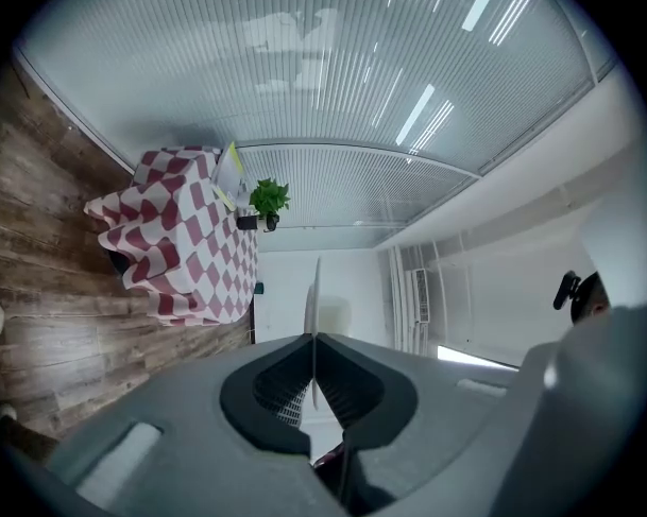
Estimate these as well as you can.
Question: Could you check which is nearer to the camera, pixel x=373, y=305 or pixel x=193, y=181? Tell me briefly.
Answer: That would be pixel x=193, y=181.

Question: From the camera, how far is pixel x=187, y=339? Tell me briefly.
Answer: I'd say 104 centimetres.

Question: How distant is pixel x=392, y=234 from pixel x=373, y=305? Tell me briefly.
Answer: I'd say 156 centimetres.

Question: What distance separates pixel x=270, y=258 from the camera? Tell me briefly.
Answer: Its depth is about 296 centimetres.

